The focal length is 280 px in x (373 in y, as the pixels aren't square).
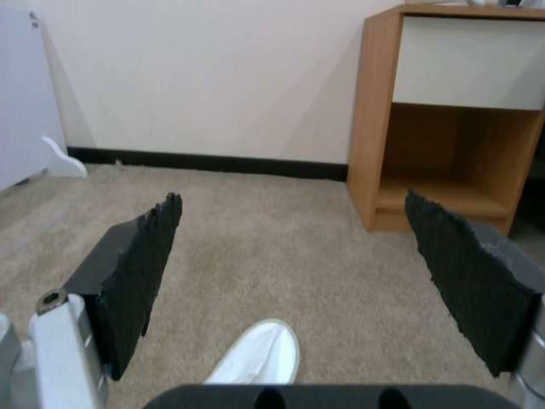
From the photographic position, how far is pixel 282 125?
102.1 centimetres

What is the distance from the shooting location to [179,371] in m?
0.434

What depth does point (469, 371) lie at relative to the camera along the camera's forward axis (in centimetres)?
45.6

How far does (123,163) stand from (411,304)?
1.068m

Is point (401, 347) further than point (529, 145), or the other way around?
point (529, 145)

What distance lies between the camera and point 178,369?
1.429 ft

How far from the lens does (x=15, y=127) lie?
0.874 m

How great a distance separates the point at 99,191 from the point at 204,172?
35.1 centimetres

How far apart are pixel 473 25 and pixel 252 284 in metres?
0.645

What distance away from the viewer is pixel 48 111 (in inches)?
39.19

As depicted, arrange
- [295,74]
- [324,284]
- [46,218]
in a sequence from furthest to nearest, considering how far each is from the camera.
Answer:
[295,74], [46,218], [324,284]

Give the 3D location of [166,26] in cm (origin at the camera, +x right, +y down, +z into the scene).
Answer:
(-36.1, -45.1, 93.2)

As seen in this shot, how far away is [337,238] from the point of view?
0.750 meters

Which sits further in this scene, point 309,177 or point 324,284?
point 309,177

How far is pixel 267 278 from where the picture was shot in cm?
61.5

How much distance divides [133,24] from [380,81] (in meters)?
0.813

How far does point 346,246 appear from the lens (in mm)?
728

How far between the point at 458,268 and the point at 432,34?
0.669 metres

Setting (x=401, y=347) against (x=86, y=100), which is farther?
(x=86, y=100)

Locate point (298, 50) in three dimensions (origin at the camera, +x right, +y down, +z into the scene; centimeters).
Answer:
(8.6, -39.1, 93.6)

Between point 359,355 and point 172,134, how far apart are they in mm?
883

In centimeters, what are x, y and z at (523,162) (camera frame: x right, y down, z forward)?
(64.8, -8.2, 71.6)

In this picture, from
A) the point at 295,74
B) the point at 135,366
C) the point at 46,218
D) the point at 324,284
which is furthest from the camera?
the point at 295,74
